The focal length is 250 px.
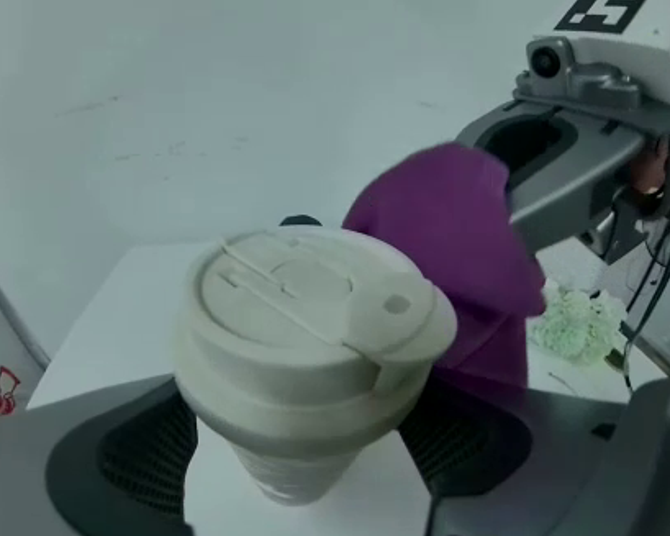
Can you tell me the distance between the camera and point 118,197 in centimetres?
38.7

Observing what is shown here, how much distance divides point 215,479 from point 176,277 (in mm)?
312

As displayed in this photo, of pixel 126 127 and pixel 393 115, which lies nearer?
pixel 126 127

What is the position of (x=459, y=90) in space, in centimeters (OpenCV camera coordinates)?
(31.7, -42.0, 50.2)

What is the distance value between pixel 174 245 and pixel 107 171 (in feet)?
0.707

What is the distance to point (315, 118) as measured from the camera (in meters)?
0.446

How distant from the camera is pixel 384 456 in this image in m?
0.204

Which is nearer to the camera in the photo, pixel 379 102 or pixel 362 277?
pixel 362 277

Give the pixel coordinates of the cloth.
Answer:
[457, 251]

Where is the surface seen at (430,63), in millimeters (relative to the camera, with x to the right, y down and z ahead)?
(230, -453, 451)

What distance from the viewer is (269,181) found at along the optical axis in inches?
18.88

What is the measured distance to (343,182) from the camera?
530 millimetres

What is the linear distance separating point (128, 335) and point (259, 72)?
0.491m

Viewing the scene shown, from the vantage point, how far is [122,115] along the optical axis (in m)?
0.315

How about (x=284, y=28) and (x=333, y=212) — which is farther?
(x=333, y=212)

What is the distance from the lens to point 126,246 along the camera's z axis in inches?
17.38

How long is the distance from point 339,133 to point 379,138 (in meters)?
0.091

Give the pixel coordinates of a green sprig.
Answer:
[577, 323]

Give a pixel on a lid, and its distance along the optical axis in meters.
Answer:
(307, 333), 0.051 meters

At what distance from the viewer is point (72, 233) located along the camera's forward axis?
37.7 centimetres
